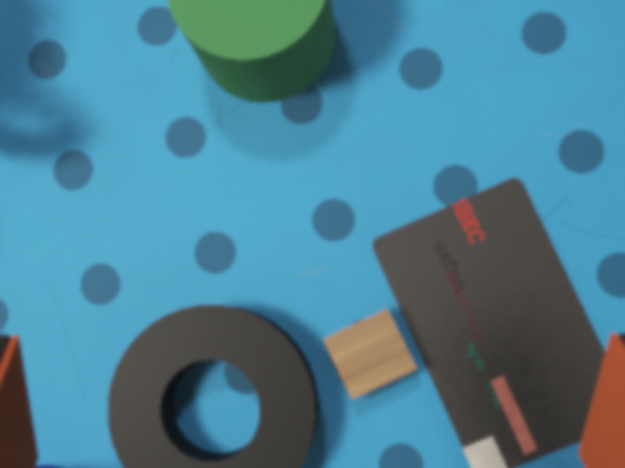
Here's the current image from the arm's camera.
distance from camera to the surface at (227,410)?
Roughly 279 millimeters.
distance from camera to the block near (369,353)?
Roughly 266 millimeters.
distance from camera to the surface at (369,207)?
Roughly 283 millimeters.
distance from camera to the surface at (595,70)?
Roughly 283 millimeters.
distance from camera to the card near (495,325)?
Roughly 276 millimeters.
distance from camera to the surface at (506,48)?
Roughly 286 millimeters.
